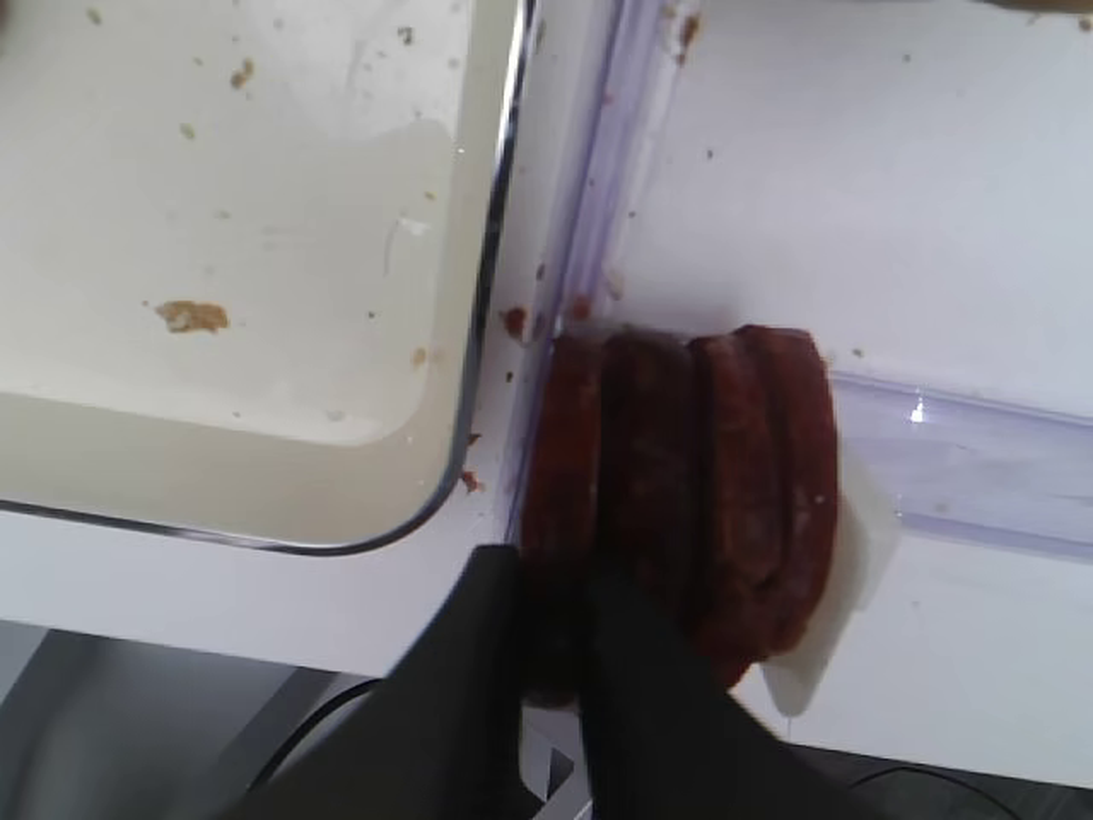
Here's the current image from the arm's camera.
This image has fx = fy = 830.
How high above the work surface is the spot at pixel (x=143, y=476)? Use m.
0.016 m

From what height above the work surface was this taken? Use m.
0.155 m

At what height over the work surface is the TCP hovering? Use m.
0.066 m

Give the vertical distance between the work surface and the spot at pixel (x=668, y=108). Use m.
0.000 m

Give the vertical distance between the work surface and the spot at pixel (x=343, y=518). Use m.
0.021 m

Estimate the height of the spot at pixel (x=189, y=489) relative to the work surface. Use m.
0.017 m

